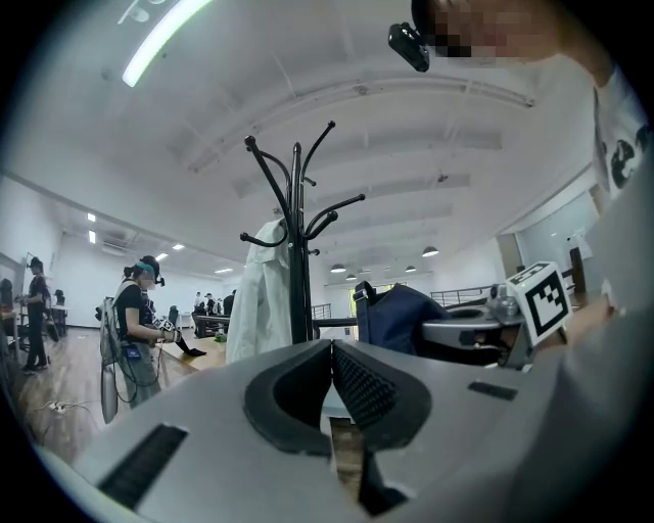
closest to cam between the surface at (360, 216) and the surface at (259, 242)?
the surface at (259, 242)

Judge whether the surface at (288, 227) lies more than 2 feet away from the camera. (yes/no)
no

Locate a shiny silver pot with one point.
not in view

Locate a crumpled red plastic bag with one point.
not found

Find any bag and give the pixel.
(404, 317)

